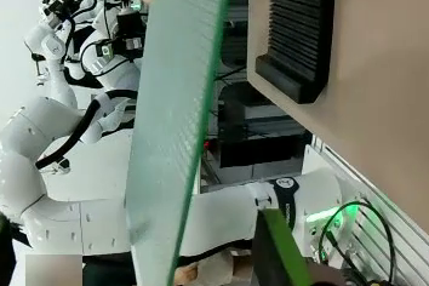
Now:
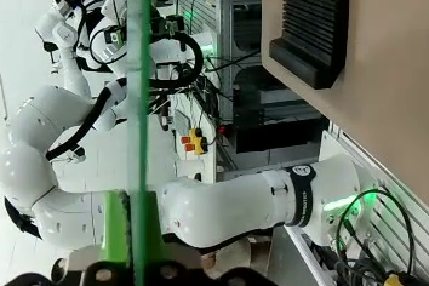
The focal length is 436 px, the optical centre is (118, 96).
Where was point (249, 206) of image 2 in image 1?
[233, 217]
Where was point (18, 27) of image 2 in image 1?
[5, 38]
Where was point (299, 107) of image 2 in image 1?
[283, 122]
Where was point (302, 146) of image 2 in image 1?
[285, 161]
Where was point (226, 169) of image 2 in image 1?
[209, 183]
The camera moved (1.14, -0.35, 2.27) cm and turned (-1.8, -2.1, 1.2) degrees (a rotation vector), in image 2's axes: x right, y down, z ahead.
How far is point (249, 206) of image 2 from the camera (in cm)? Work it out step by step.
Match in image 1: (233, 217)
Lens distortion: too large to triangulate
Depth by eye ≈ 76.6 cm
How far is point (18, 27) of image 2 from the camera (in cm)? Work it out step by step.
Match in image 1: (5, 38)
Lens distortion: small
Corrected for the turn = (5, 38) rotated by (1.8, 2.1, -1.2) degrees = (20, 27)
Shift in x = 20 − 18 = 2 px, too small to triangulate
Depth by eye ≈ 484.4 cm
